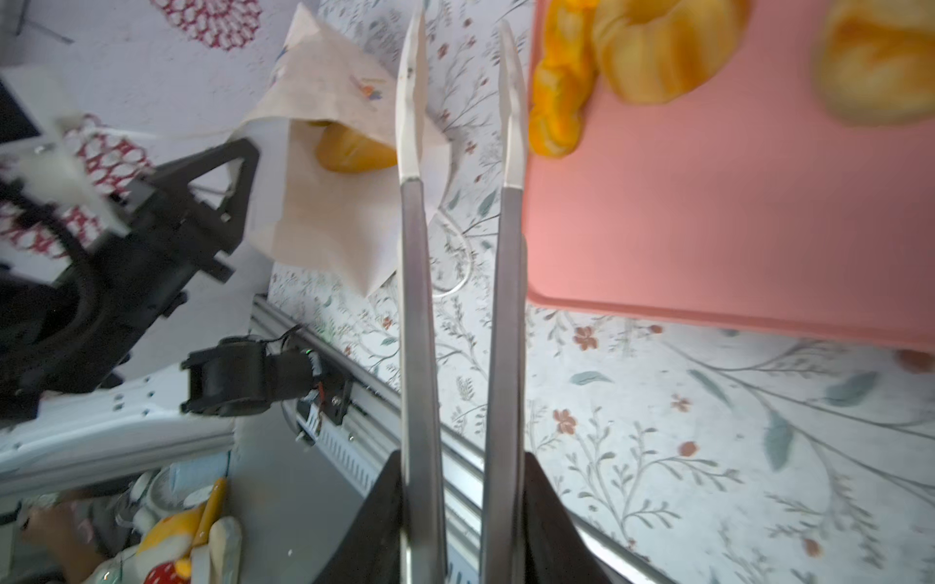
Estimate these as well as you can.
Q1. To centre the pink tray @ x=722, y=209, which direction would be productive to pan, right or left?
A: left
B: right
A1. B

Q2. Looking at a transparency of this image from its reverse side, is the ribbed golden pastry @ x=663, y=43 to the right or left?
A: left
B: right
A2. A

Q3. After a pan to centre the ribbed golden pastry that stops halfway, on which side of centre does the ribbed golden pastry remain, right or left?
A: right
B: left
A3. A

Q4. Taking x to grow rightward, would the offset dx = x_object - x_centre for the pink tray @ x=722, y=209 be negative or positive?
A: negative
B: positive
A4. B

